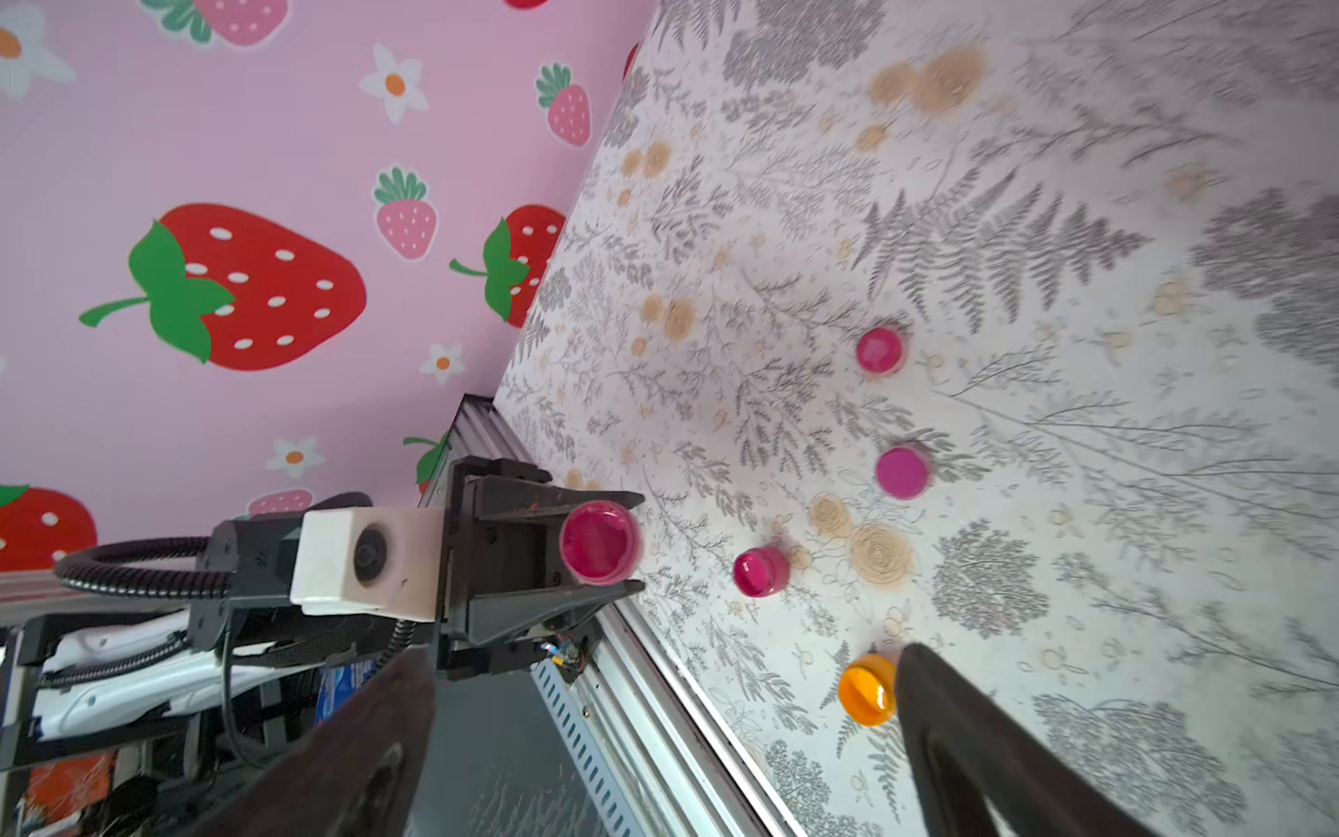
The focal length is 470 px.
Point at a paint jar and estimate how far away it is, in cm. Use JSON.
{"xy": [602, 533], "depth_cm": 19.2}
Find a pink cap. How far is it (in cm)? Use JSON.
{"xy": [904, 466], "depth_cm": 30.6}
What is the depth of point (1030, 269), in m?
0.28
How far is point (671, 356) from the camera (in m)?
0.46
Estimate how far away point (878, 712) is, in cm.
28.1
